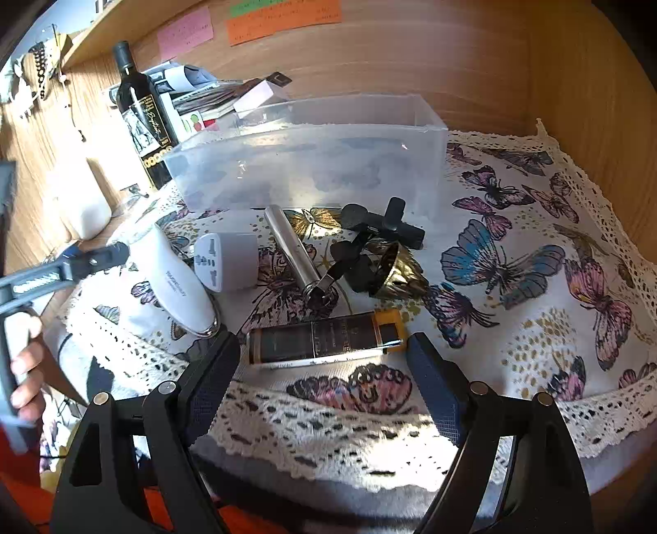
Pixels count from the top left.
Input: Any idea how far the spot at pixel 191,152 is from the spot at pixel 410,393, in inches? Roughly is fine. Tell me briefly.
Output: roughly 9 in
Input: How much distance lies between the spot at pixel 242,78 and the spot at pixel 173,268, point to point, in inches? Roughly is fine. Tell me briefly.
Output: Looks like 16 in.
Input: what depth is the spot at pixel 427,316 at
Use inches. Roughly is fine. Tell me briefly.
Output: It's 5 in away.
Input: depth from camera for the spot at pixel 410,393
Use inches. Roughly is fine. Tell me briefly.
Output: That's 4 in.
